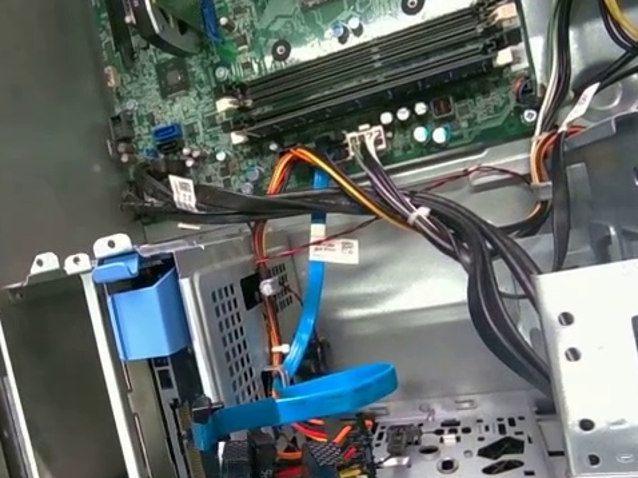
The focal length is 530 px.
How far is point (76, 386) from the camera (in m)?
0.27
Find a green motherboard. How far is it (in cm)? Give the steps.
Position in the image: (316, 40)
Endpoints: (106, 63), (529, 63)
Apparent size = 529 − 106 = 423 px
Real size ≈ 25.3 cm
Distance = focal length × real size / apparent size = 530 × 25.3 / 423 = 31.7 cm
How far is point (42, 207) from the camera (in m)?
0.27
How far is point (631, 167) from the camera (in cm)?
15.8
